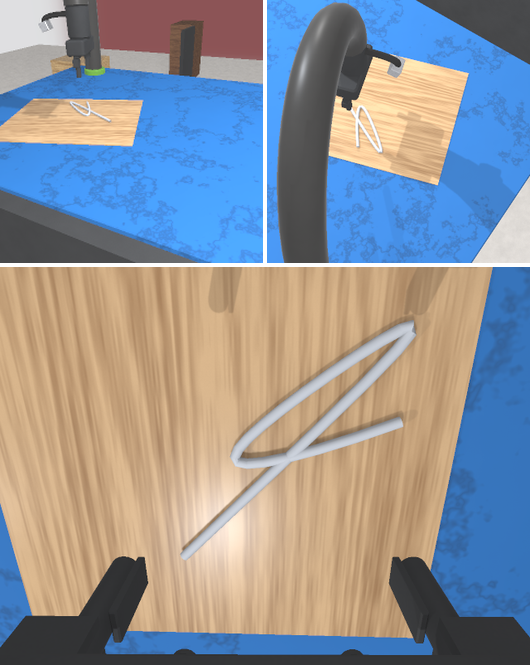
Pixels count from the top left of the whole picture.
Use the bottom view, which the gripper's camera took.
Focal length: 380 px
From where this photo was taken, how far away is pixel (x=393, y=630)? 30.3 cm
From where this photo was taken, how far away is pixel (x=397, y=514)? 26.5 cm
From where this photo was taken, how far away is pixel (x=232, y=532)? 27.3 cm
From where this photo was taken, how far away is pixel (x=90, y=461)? 25.5 cm
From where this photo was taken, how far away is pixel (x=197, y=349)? 22.6 cm
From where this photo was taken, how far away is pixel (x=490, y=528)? 26.9 cm
